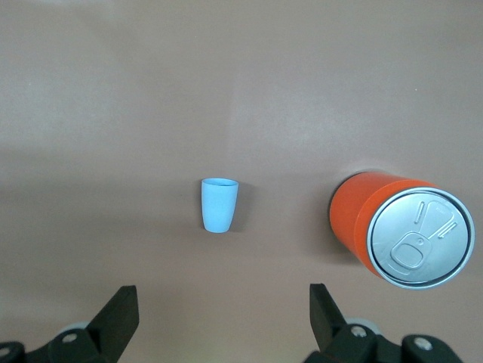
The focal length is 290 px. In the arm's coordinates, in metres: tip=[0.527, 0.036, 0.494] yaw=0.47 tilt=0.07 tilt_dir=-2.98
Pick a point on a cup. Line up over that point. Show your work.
Cup: at (219, 190)
Spot straight below the gripper: (251, 188)
Error right in the image: about -0.063 m
Error up in the image: about 0.003 m
Image right, in the arm's axes = (cos(yaw), sin(yaw)) = (cos(0.47), sin(0.47)) = (0.892, 0.453)
Image up, in the arm's axes = (-sin(yaw), cos(yaw)) = (-0.453, 0.892)
Move = error right * image right + error up * image up = -0.063 * (0.892, 0.453) + 0.003 * (-0.453, 0.892) = (-0.058, -0.026) m
New position = tip + move = (0.527, 0.036) + (-0.058, -0.026) = (0.469, 0.010) m
Length of the move = sqrt((-0.058)^2 + (-0.026)^2) = 0.064 m
Lined up before the move (within 0.02 m)? 0.064 >= 0.02, so no
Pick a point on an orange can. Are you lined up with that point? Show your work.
Orange can: at (406, 228)
Spot straight below the gripper: (251, 188)
Error right in the image: about 0.247 m
Error up in the image: about -0.043 m
Image right, in the arm's axes = (cos(yaw), sin(yaw)) = (cos(0.47), sin(0.47)) = (0.892, 0.453)
Image up, in the arm's axes = (-sin(yaw), cos(yaw)) = (-0.453, 0.892)
Move = error right * image right + error up * image up = 0.247 * (0.892, 0.453) + (-0.043) * (-0.453, 0.892) = (0.240, 0.074) m
New position = tip + move = (0.527, 0.036) + (0.240, 0.074) = (0.767, 0.110) m
Length of the move = sqrt(0.240^2 + 0.074^2) = 0.251 m
Lined up (within 0.02 m)? 0.251 >= 0.02, so no
